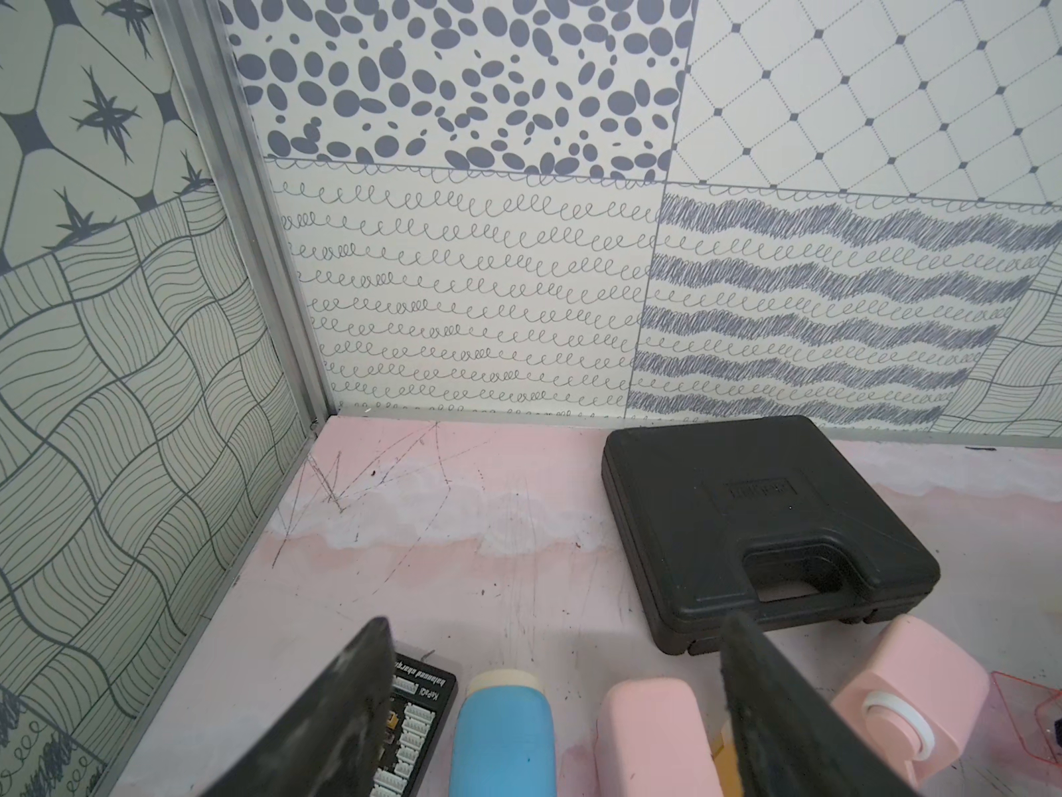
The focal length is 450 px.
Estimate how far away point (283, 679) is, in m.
0.32
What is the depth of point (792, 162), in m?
0.42
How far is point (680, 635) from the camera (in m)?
0.32
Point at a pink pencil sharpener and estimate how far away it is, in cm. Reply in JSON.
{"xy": [913, 701], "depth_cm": 26.3}
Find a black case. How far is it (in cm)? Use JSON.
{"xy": [741, 502], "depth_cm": 38.8}
